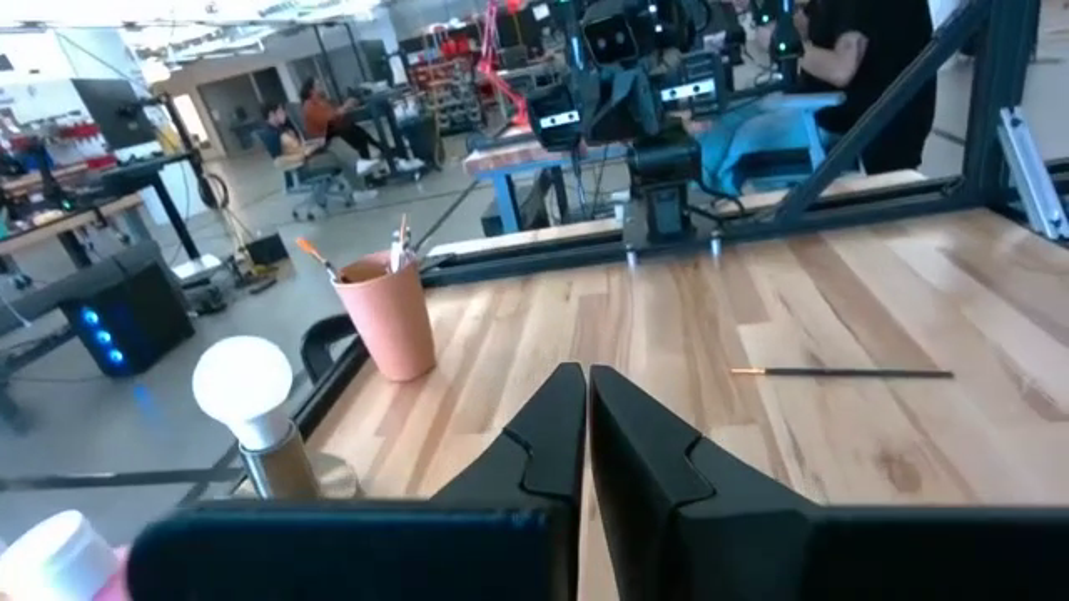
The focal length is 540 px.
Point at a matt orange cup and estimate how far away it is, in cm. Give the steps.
Position in the image: (379, 294)
Edges: (366, 258), (424, 373)
Span in the image = √((424 − 366)² + (373 − 258)²) = 129 px
Physical span ≈ 13.4 cm
Depth = focal length × physical span / span in the image = 540 × 13.4 / 129 = 56.1 cm
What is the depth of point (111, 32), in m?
4.440
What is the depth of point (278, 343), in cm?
288.8
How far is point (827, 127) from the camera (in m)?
1.789
